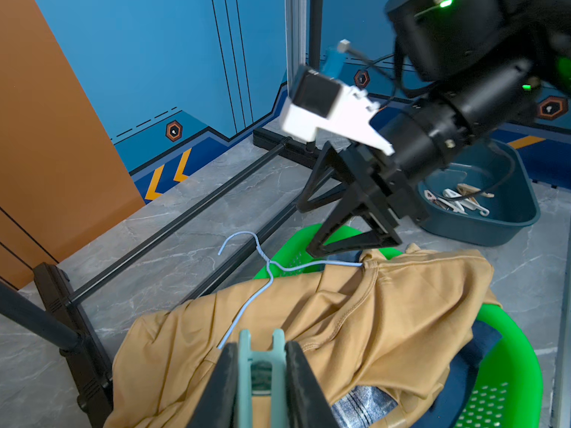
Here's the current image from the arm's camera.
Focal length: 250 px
(1) Measure the surface at (287, 238) to the mustard-yellow shirt near (359, 323), straight line.
Solution: ~256mm
(2) What's the distance from my viewpoint to the mustard-yellow shirt near (359, 323)?
Solution: ~243mm
(3) Which is closest to the camera between the pale green clothespin near (262, 366) and the surface at (77, 253)?
Solution: the pale green clothespin near (262, 366)
(4) in the picture how much farther away the surface at (226, 178) is than the surface at (335, 118)
Solution: ~427mm
